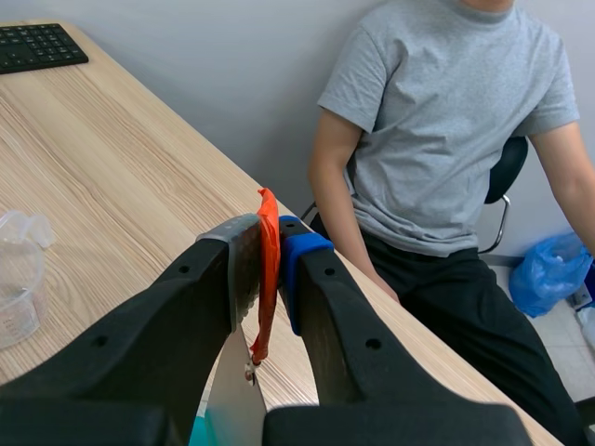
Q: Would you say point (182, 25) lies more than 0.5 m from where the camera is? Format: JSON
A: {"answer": true}
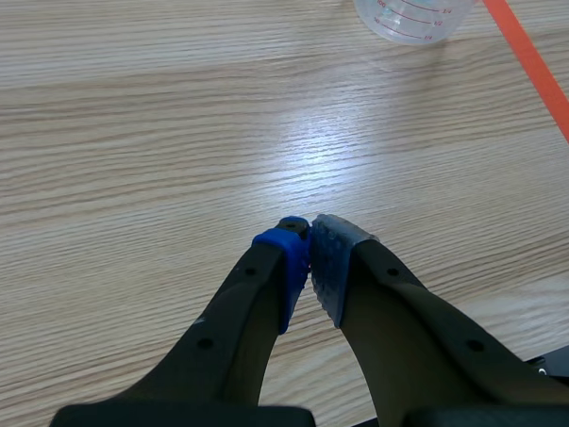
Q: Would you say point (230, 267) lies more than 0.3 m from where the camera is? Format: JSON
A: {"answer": false}
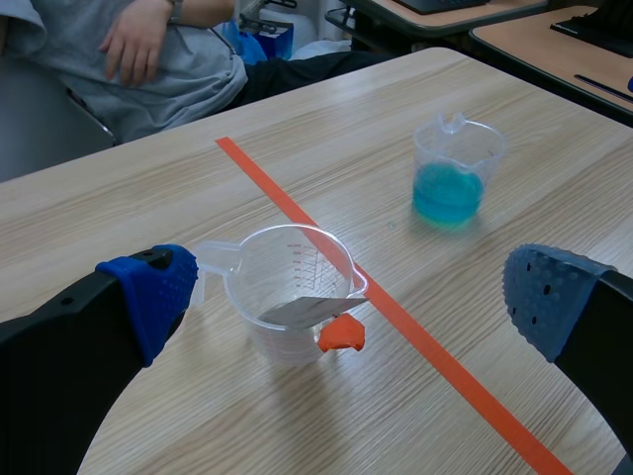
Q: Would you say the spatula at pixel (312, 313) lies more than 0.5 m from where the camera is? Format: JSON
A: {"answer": false}
